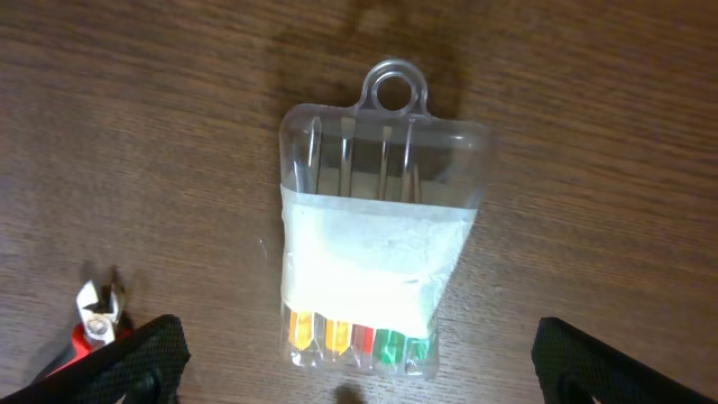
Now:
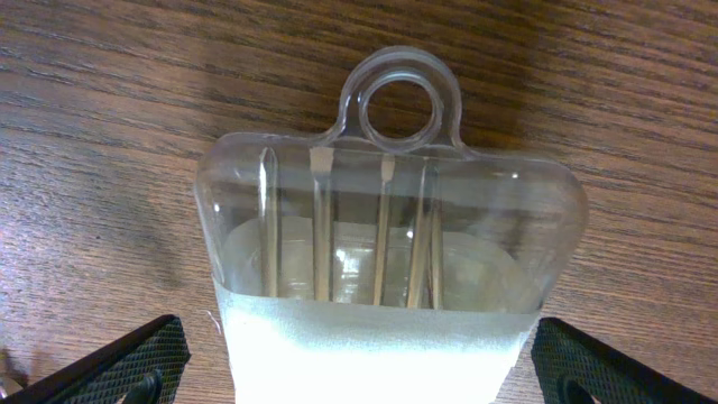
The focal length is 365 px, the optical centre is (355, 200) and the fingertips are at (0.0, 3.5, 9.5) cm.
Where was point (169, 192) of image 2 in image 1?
[246, 150]
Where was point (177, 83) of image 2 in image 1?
[261, 80]
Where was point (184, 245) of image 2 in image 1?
[250, 188]
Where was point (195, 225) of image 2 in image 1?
[260, 173]
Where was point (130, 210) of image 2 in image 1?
[219, 162]
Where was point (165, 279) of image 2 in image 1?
[234, 214]
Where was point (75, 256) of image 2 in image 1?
[177, 194]
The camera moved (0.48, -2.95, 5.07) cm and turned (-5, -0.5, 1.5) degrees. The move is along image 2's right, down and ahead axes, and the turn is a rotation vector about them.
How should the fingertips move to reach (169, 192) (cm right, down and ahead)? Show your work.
In image 1: (246, 150)
Lens distortion: small
With the camera's turn undone = (246, 150) rotated by (5, 0.5, -1.5) degrees = (246, 120)
Disparity in x = 246 - 169 = 77 px
Pixels from centre = 246 - 355 = -109 px
Depth = (focal length * move right - pixels from centre * move ahead) / disparity = (365 * 0.48 - (-109) * 5.07) / 77 = (175.2 - (-552.63)) / 77 = 727.83 / 77 = 9.5 cm
Right of the camera = (x - centre x) * depth / focal length = (169 - 355) * 9.5 / 365 = -4.8 cm
Down from the camera = (y - centre y) * depth / focal length = (192 - 200) * 9.5 / 365 = -0.2 cm
Offset = (right, down, depth) - fingertips = (-4.8, -0.2, 9.5) - (0.0, 3.5, 9.5) = (-4.8, -3.7, 0.0) cm
Between the fingers? no
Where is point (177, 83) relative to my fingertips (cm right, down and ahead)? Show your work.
In image 1: (261, 80)
Lens distortion: small
With the camera's turn undone = (261, 80) rotated by (5, 0.5, -1.5) degrees = (258, 46)
Disparity in x = 258 - 177 = 81 px
Pixels from centre = 258 - 355 = -97 px
Depth = (focal length * move right - pixels from centre * move ahead) / disparity = (365 * 0.48 - (-97) * 5.07) / 81 = (175.2 - (-491.79)) / 81 = 666.99 / 81 = 8.2 cm
Right of the camera = (x - centre x) * depth / focal length = (177 - 355) * 8.2 / 365 = -4.0 cm
Down from the camera = (y - centre y) * depth / focal length = (83 - 200) * 8.2 / 365 = -2.6 cm
Offset = (right, down, depth) - fingertips = (-4.0, -2.6, 8.2) - (0.0, 3.5, 9.5) = (-4.0, -6.1, -1.3) cm
Between the fingers? no
